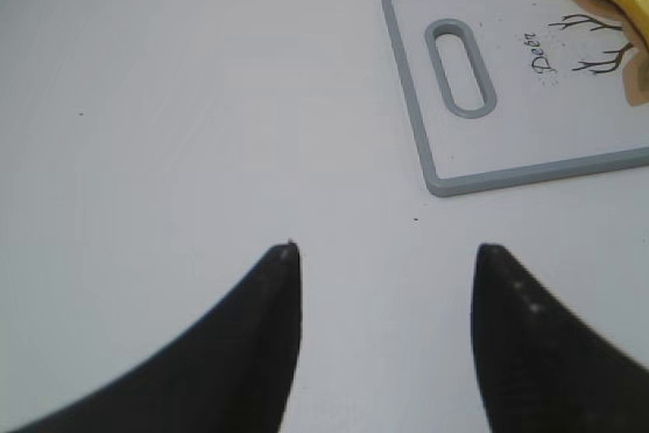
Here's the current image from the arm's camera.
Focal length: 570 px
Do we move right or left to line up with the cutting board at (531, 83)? Right.
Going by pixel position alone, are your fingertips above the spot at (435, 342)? Yes.
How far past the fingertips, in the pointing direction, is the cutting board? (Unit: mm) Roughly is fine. 329 mm.
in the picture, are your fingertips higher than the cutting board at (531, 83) No.
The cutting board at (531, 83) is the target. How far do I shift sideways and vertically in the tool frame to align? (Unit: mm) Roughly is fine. 116 mm to the right, then 45 mm down.
